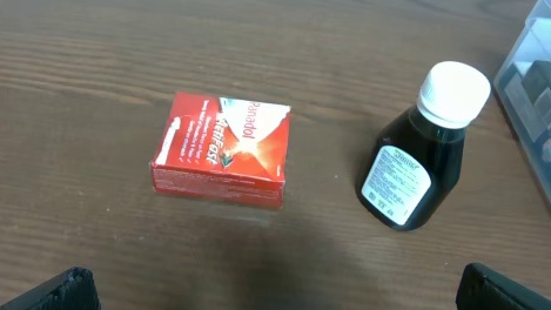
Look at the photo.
Checking pixel <335, 246> against pixel <488, 11>, the farther from the camera turns out to be pixel <488, 11>.
Of pixel <411, 153> and pixel <242, 12>, the one nearer the lens is pixel <411, 153>.
Measured from the camera, pixel <380, 105> is 13.4 inches away.
